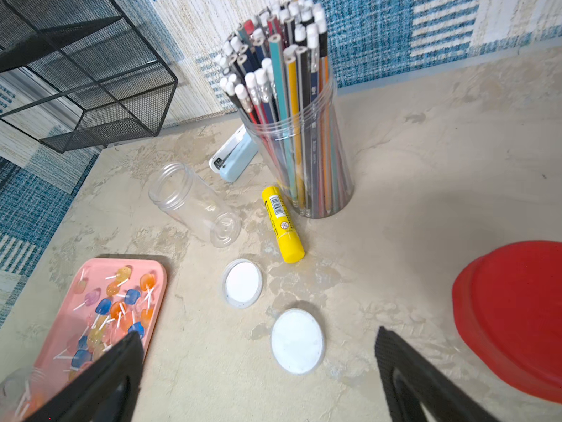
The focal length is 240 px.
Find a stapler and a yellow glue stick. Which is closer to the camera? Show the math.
Stapler: pixel (234, 160), depth ≈ 37.4 cm
Yellow glue stick: pixel (282, 222), depth ≈ 29.0 cm
Depths: 29.0 < 37.4
Answer: yellow glue stick
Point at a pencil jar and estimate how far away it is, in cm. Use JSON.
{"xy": [301, 148], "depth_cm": 21.0}
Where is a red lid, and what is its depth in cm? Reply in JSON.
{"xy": [534, 326], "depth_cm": 11.5}
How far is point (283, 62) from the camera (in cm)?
14.9
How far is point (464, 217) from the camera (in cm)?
23.5
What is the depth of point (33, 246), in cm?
59.0
